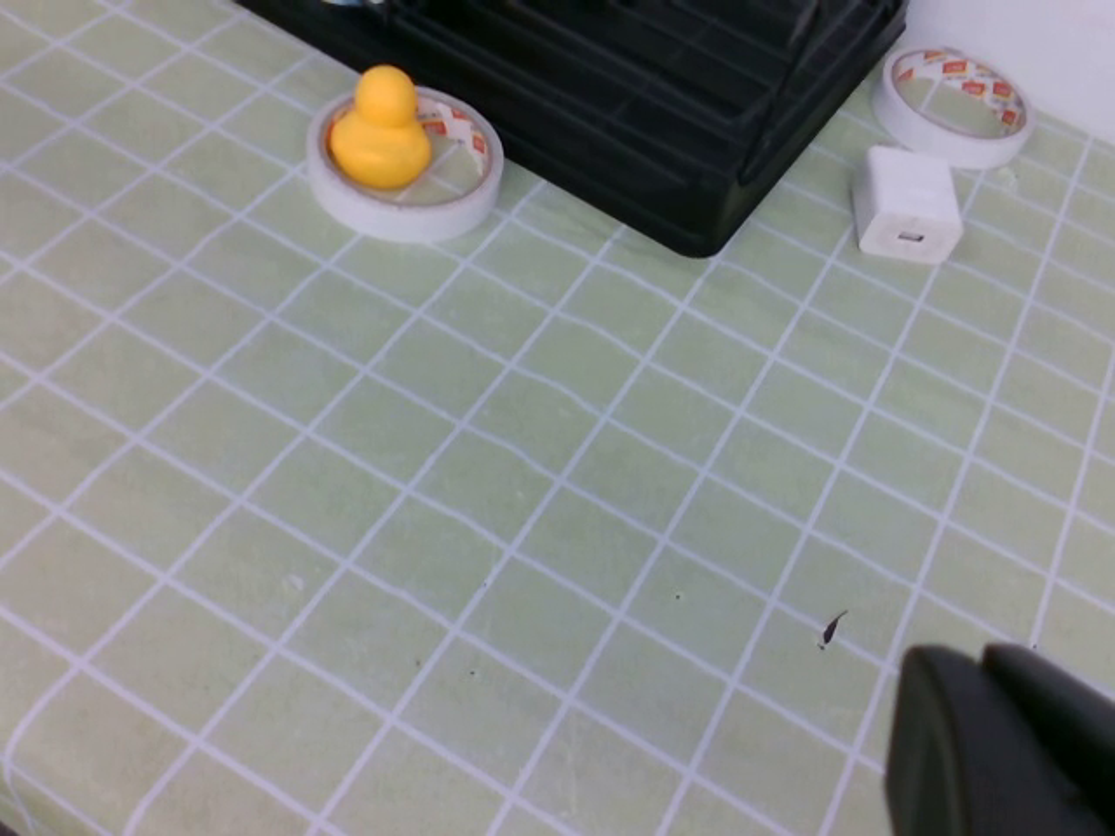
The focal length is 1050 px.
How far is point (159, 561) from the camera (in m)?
0.376
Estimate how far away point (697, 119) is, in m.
0.484
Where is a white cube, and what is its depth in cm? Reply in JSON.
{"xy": [903, 195], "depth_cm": 52.9}
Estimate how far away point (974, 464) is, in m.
0.469
